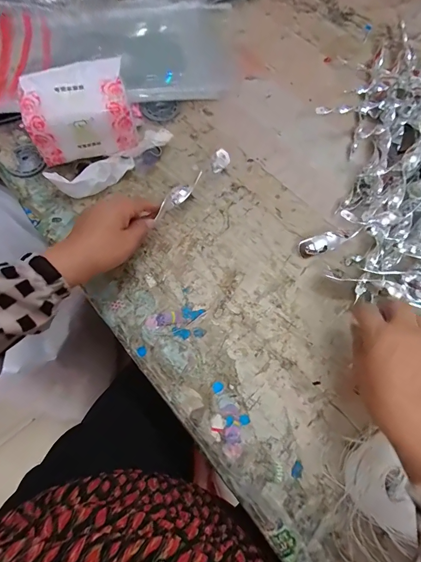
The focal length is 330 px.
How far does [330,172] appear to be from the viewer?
0.481 metres

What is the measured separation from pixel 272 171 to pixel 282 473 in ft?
1.297

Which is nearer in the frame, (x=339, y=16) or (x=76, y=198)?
(x=76, y=198)

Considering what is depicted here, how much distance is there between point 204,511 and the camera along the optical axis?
34.1 centimetres

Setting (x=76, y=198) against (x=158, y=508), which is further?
(x=76, y=198)

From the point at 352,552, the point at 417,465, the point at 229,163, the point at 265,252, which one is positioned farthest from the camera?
the point at 229,163

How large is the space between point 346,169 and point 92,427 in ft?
1.746

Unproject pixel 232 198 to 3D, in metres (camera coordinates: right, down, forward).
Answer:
(0.032, -0.118, 0.470)

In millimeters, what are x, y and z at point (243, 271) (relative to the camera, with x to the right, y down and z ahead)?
(43, -13, 421)

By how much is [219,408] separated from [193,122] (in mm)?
433

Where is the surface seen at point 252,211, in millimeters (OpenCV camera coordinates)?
(59, -98, 461)

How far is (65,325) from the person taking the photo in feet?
2.219

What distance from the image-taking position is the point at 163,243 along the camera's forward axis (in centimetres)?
44.0

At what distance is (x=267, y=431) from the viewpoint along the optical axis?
0.349m

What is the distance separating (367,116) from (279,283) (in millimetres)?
339

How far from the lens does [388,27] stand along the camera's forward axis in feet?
2.100

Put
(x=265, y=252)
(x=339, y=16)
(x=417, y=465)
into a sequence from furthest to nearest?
(x=339, y=16) → (x=265, y=252) → (x=417, y=465)

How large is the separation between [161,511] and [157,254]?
11.10 inches

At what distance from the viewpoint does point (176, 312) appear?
40.0 cm

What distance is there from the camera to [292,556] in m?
0.310

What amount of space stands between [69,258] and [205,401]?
20.9cm

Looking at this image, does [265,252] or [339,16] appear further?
[339,16]

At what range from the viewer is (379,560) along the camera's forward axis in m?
0.306
